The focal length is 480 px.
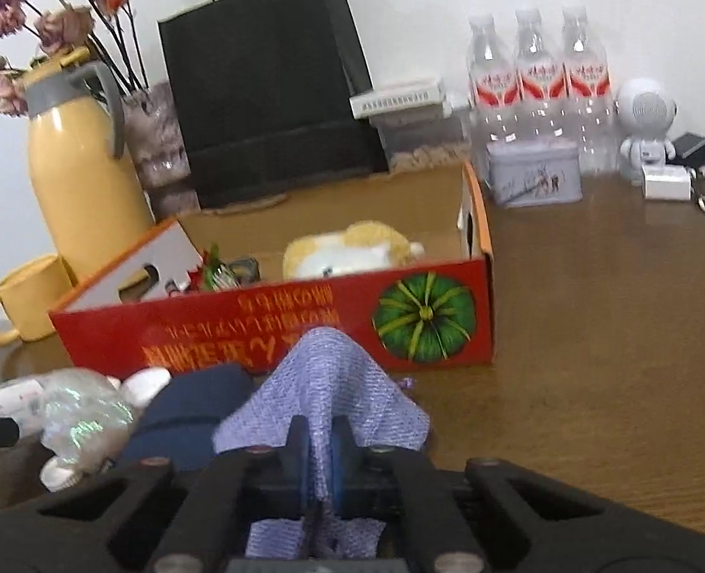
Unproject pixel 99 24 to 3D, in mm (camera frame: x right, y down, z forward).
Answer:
(-393, -427, 603)

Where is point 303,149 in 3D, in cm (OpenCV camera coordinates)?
(-6.0, -17.1, 57.7)

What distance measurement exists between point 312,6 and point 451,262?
403 mm

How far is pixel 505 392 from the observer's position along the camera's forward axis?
0.251 metres

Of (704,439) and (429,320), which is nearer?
(704,439)

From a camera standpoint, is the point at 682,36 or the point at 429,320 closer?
the point at 429,320

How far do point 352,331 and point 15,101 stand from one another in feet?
1.954

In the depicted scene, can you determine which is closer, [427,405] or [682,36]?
[427,405]

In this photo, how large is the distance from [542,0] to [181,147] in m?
0.536

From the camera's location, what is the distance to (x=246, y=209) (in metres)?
0.499

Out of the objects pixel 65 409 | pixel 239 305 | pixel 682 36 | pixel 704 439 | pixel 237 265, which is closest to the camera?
pixel 704 439

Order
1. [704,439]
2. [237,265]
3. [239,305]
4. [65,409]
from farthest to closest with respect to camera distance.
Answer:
[237,265] → [239,305] → [65,409] → [704,439]

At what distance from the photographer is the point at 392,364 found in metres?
0.285

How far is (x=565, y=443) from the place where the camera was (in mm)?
207

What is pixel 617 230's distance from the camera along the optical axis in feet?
1.331

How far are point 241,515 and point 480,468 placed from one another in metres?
0.045

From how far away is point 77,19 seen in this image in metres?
0.477

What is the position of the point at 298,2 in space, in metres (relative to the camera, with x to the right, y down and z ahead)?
(-0.058, -0.334, 0.488)

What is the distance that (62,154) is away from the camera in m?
0.481

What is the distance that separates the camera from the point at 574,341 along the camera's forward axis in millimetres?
276

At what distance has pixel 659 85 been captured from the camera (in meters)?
0.472

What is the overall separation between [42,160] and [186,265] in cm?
23.7
